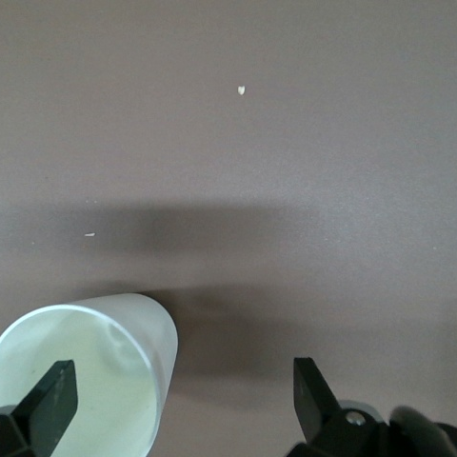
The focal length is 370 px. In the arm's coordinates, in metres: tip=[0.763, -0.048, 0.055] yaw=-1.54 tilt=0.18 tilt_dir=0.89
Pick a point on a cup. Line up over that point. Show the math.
Cup: at (118, 380)
Going straight down, the gripper lands at: (203, 329)
Offset right in the image ≈ -0.051 m
Offset up in the image ≈ -0.030 m
Image right, in the arm's axes = (cos(yaw), sin(yaw)) = (cos(-1.54), sin(-1.54)) = (0.031, -1.000)
Image up, in the arm's axes = (-sin(yaw), cos(yaw)) = (1.000, 0.031)
Move = offset right × image right + offset up × image up = -0.051 × (0.031, -1.000) + (-0.030) × (1.000, 0.031) = (-0.032, 0.050) m
Goal = tip + move = (0.763, -0.048) + (-0.032, 0.050) = (0.731, 0.002) m
Distance to move = √((-0.032)² + 0.050²) = 0.059 m
Lined up before moving (within 0.02 m)? 0.059 ≥ 0.02, so no
